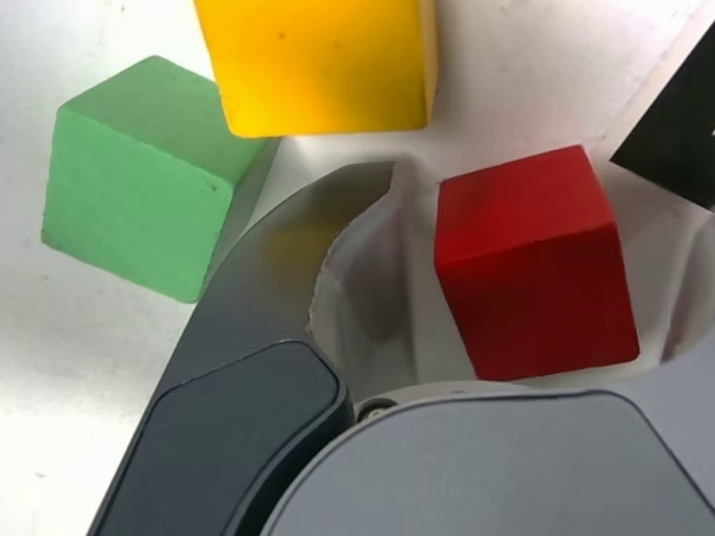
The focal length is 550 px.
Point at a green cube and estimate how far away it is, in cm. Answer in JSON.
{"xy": [136, 179], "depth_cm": 11.8}
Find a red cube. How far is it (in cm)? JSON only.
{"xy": [535, 263], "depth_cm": 11.7}
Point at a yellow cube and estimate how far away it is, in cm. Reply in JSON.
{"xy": [309, 14], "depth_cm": 9.5}
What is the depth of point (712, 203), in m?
0.147
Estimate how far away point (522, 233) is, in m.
0.119
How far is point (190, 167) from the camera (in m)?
0.115
